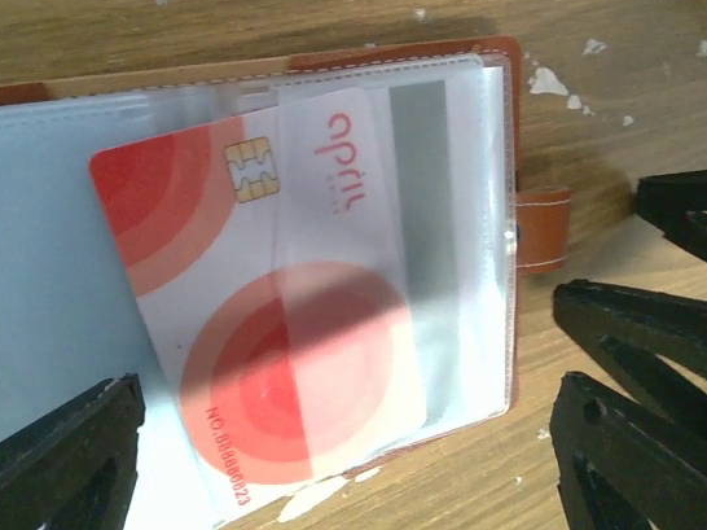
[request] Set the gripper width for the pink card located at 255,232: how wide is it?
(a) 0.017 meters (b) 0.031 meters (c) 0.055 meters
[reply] (c)
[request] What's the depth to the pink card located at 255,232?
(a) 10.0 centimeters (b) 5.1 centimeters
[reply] (a)
